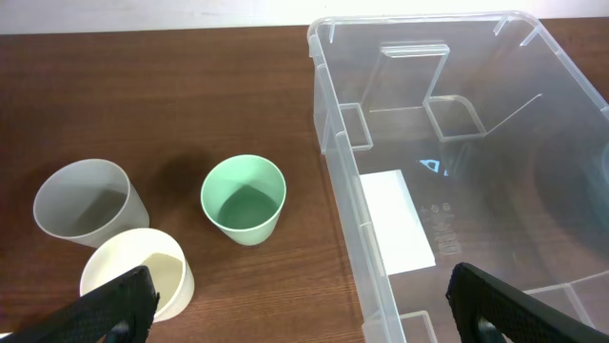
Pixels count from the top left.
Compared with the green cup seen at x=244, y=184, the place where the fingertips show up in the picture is lower.
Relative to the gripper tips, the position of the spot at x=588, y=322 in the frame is lower.
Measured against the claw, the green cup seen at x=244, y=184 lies left.
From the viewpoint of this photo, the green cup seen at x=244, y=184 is 33.8cm away.
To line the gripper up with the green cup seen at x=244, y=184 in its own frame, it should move 6.6cm to the left and 8.8cm down.
